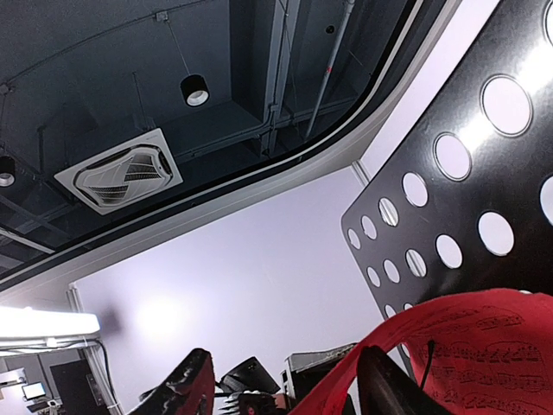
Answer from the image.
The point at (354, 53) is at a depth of ten feet.
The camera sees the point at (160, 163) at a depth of eight feet.
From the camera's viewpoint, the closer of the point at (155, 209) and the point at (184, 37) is the point at (184, 37).
